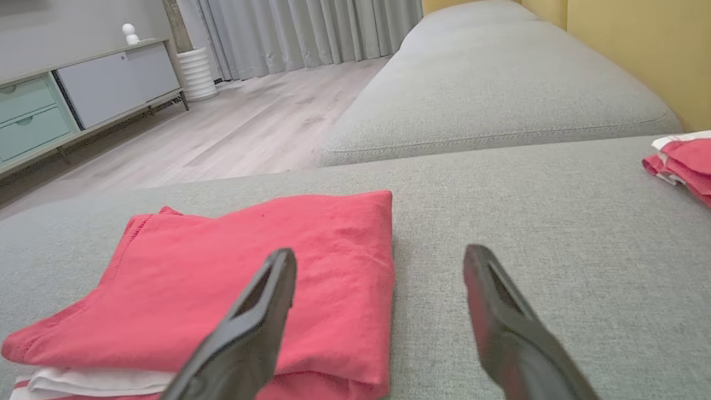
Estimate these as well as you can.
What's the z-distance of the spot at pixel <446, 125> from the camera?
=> That's 63.0 cm.
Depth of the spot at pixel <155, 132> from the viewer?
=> Maybe 266.8 cm.
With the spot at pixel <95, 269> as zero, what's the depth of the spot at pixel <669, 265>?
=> Estimated -12.8 cm.
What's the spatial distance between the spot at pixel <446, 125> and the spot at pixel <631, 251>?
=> Straight line: 41.3 cm.
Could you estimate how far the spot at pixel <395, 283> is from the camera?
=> Around 25.6 cm.
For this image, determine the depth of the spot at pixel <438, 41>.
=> Maybe 123.6 cm.
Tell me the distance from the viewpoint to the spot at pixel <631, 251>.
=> 24.2 cm, roughly.
